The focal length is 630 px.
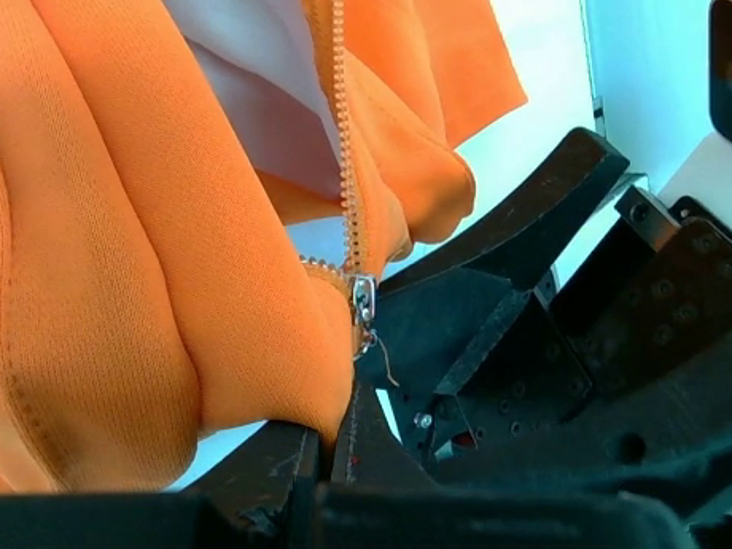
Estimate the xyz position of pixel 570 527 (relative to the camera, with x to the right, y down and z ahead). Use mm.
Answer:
(11, 13, 32)

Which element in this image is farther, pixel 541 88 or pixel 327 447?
pixel 541 88

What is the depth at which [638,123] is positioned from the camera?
0.619 metres

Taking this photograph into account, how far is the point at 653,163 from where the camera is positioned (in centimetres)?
62.5

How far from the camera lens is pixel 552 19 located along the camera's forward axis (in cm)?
52.2

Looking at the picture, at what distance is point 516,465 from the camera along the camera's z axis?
0.448ft

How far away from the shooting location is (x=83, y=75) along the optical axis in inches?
4.35

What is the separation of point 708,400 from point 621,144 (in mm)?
566

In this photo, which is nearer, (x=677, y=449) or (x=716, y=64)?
(x=677, y=449)

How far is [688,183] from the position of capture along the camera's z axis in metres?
0.180

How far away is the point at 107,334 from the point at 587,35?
0.566 metres

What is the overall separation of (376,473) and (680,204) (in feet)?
0.450

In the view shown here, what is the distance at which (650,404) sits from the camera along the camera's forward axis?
133mm

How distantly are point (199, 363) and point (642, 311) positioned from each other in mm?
120

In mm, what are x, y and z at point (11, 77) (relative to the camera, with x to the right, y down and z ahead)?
(-60, -34, 108)

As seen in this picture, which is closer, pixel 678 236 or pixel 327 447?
pixel 327 447

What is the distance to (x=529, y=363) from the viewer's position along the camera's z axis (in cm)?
19.4

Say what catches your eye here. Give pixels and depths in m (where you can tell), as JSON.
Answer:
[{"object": "zipper slider", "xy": [363, 299]}, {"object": "orange fabric", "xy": [43, 221], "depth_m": 0.108}]
